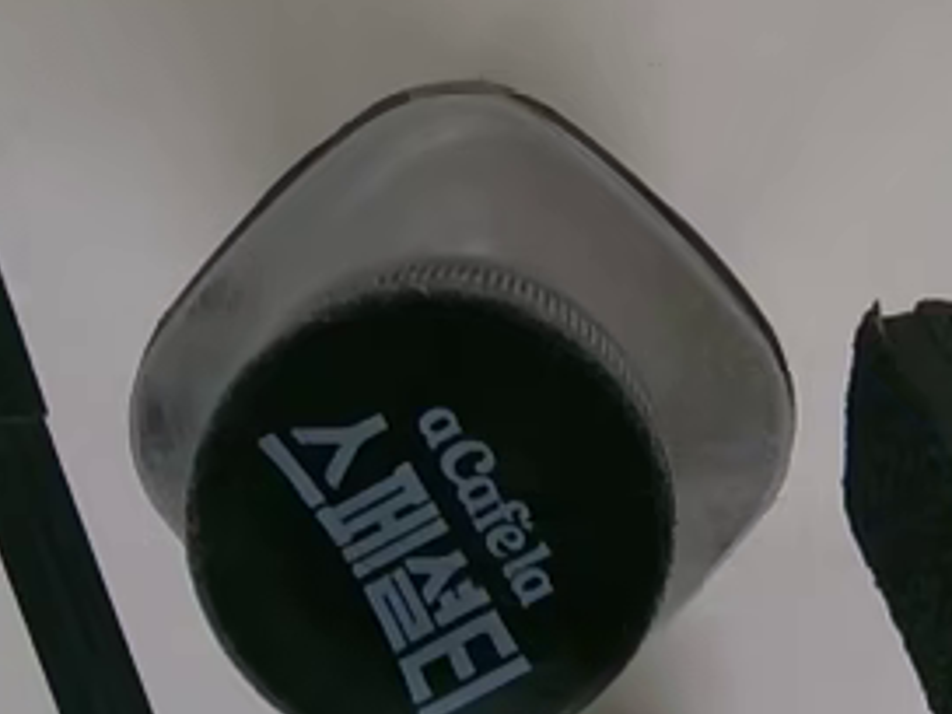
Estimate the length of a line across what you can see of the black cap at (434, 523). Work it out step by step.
Physical size ≈ 3.8 cm
Edge pixels: (217, 632), (643, 419)
Size in pixels = √((643 − 217)² + (632 − 419)²) = 476 px
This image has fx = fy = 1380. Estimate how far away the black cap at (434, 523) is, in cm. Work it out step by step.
Depth = focal length × physical size ÷ size in pixels = 1380 × 3.8 ÷ 476 = 11.0 cm
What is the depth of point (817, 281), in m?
0.270
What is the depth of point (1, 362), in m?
0.277
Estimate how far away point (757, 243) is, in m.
0.270
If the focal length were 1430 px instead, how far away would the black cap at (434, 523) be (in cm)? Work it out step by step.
Depth = focal length × physical size ÷ size in pixels = 1430 × 3.8 ÷ 476 = 11.4 cm
